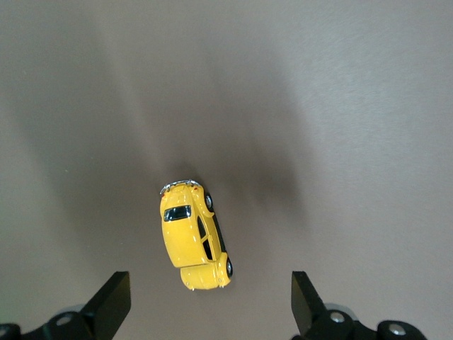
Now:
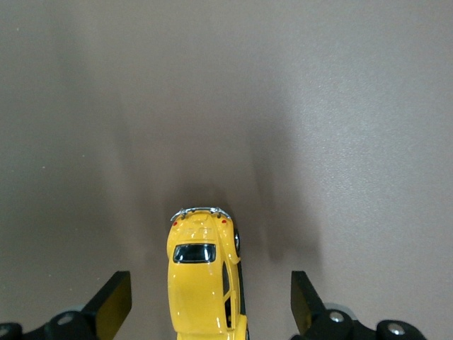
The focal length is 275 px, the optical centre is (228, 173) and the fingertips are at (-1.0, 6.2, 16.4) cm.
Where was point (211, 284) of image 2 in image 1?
[191, 232]
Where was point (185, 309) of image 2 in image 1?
[177, 251]
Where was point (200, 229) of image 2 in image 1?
[180, 196]
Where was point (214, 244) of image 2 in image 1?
[190, 205]
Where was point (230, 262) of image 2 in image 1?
[204, 216]
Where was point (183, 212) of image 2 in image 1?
[167, 186]
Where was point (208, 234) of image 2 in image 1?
[186, 199]
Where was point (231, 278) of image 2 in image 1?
[206, 226]
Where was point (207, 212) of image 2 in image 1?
[184, 184]
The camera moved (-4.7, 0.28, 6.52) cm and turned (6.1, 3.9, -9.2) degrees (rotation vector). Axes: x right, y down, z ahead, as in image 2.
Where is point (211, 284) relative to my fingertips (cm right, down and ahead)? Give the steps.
Match in image 1: (191, 232)
Lens distortion: small
With the camera's turn undone = (191, 232) rotated by (-6.1, -3.9, 9.2) degrees = (159, 256)
Parallax in x = 159 - 211 = -52 px
Pixels from centre = 159 - 228 = -69 px
Depth = (focal length × move right - pixels from centre × move ahead) / parallax = (275 × (-4.7) - (-69) × 6.52) / (-52) = (-1292.5 - (-449.88)) / (-52) = -842.62 / (-52) = 16.2 cm
Right of the camera = (x - centre x) × depth / focal length = (211 - 228) × 16.2 / 275 = -1.0 cm
Down from the camera = (y - centre y) × depth / focal length = (284 - 173) × 16.2 / 275 = 6.5 cm
Offset = (right, down, depth) - fingertips = (-1.0, 6.5, 16.2) - (-1.0, 6.2, 16.4) = (0.0, 0.3, -0.2) cm
Between the fingers? yes
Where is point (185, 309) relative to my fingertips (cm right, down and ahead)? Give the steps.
Match in image 1: (177, 251)
Lens distortion: small
With the camera's turn undone = (177, 251) rotated by (-6.1, -3.9, 9.2) degrees = (140, 274)
Parallax in x = 140 - 185 = -45 px
Pixels from centre = 140 - 228 = -88 px
Depth = (focal length × move right - pixels from centre × move ahead) / parallax = (275 × (-4.7) - (-88) × 6.52) / (-45) = (-1292.5 - (-573.76)) / (-45) = -718.74 / (-45) = 16.0 cm
Right of the camera = (x - centre x) × depth / focal length = (185 - 228) × 16.0 / 275 = -2.5 cm
Down from the camera = (y - centre y) × depth / focal length = (309 - 173) × 16.0 / 275 = 7.9 cm
Offset = (right, down, depth) - fingertips = (-2.5, 7.9, 16.0) - (-1.0, 6.2, 16.4) = (-1.5, 1.7, -0.4) cm
Between the fingers? maybe
